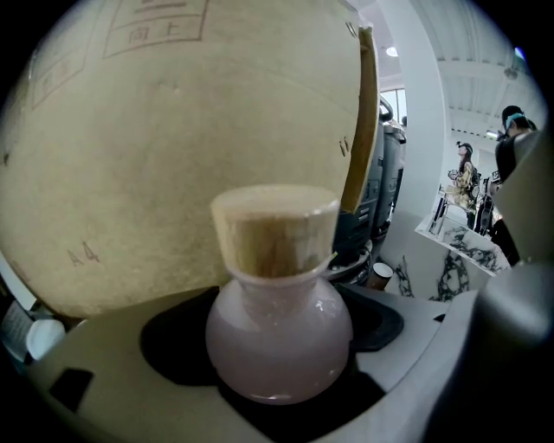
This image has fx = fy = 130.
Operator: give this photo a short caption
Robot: pink bottle by a cardboard box
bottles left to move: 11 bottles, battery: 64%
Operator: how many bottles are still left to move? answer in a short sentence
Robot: there are 11 bottles left to move.
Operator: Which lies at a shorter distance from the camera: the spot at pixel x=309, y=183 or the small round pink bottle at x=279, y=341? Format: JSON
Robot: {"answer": "small round pink bottle at x=279, y=341"}
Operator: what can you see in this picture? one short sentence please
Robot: there's a pale pink bottle with a wooden-looking stopper, a big cardboard surface, a white pillar, black and white marbled surfaces and people in the background.
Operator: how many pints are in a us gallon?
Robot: 8 pints
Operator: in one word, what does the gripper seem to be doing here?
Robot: grasping
